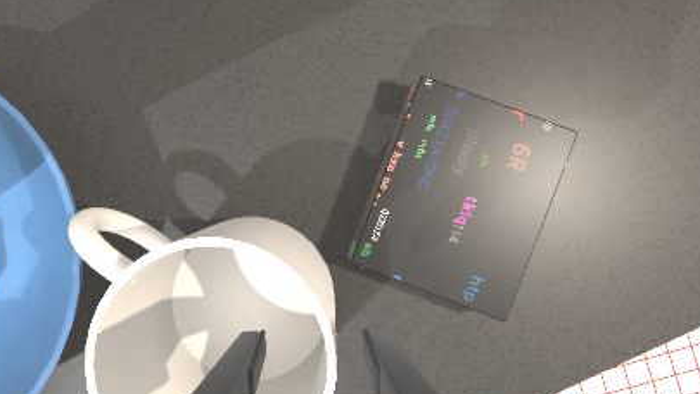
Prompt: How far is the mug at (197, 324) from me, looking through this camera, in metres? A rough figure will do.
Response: 0.24 metres

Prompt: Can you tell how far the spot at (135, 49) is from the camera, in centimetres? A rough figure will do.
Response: 23 centimetres

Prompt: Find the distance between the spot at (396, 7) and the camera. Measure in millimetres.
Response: 237 millimetres

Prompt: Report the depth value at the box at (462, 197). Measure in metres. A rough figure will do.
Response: 0.21 metres

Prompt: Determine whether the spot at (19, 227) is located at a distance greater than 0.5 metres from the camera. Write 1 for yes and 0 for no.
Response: 0

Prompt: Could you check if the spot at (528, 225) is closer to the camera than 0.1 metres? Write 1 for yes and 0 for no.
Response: 0

